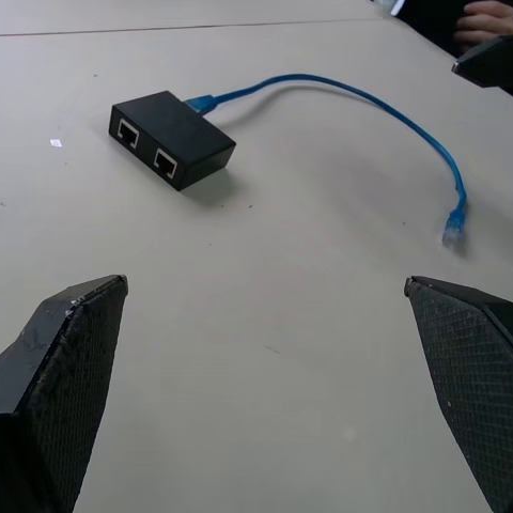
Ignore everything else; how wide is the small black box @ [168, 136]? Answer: Approximately 60 mm
